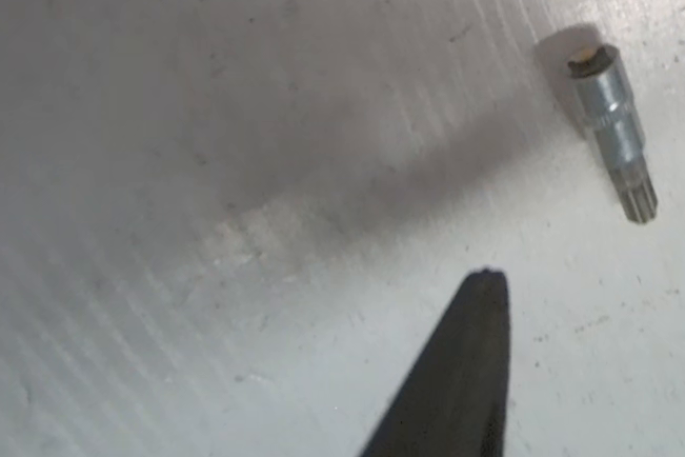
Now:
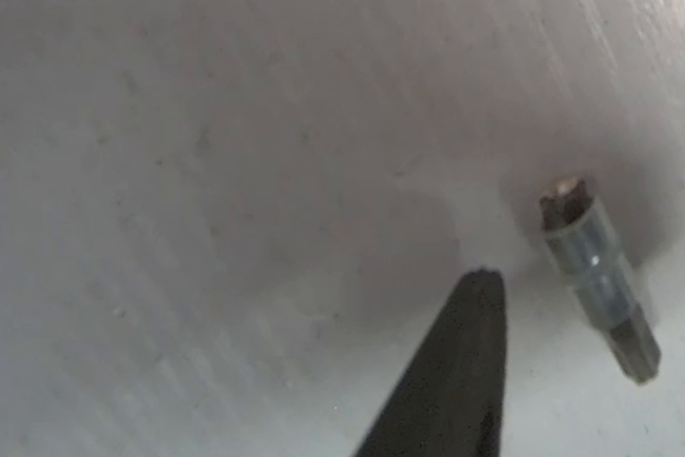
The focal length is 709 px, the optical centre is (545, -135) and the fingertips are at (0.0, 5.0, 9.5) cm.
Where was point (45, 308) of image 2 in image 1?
[133, 156]
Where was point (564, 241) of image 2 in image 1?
[589, 87]
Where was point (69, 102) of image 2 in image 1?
out of view
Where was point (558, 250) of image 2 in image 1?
[583, 94]
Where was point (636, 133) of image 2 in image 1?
[642, 12]
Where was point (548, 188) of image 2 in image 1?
[574, 54]
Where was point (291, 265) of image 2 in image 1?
[356, 119]
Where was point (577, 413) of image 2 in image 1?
[584, 263]
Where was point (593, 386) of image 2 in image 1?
[598, 238]
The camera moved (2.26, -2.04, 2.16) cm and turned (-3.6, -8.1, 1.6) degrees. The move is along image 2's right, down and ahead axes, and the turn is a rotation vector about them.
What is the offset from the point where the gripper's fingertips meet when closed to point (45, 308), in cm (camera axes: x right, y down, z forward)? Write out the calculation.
In image 1: (133, 156)
Lens distortion: small
Corrected for the turn = (133, 156) rotated by (3.6, 8.1, -1.6) degrees = (272, 97)
Shift in x = 272 − 45 = 227 px
Pixels from centre = 272 − 545 = -273 px
Depth = (focal length × move right − pixels from centre × move ahead) / shift = (709 × 2.26 − (-273) × 2.16) / 227 = (1602.34 − (-589.68)) / 227 = 2192.02 / 227 = 9.7 cm
Right of the camera ≈ -6.9 cm
Down from the camera ≈ 5.7 cm
Offset = (right, down, depth) − fingertips = (-6.9, 5.7, 9.7) − (0.0, 5.0, 9.5) = (-6.9, 0.7, 0.2) cm
Between the fingers? no
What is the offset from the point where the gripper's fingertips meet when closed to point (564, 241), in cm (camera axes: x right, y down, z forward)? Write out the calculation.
In image 1: (589, 87)
Lens distortion: small
Corrected for the turn = (589, 87) rotated by (3.6, 8.1, -1.6) degrees = (695, 40)
Shift in y = 40 − 241 = -201 px
Pixels from centre = 40 − (-135) = 175 px
Depth = (focal length × move down − pixels from centre × move ahead) / shift = (709 × (-2.04) − 175 × 2.16) / (-201) = (-1446.36 − 378) / (-201) = -1824.36 / (-201) = 9.1 cm
Right of the camera ≈ 0.2 cm
Down from the camera ≈ 4.5 cm
Offset = (right, down, depth) − fingertips = (0.2, 4.5, 9.1) − (0.0, 5.0, 9.5) = (0.2, -0.5, -0.4) cm
Between the fingers? yes
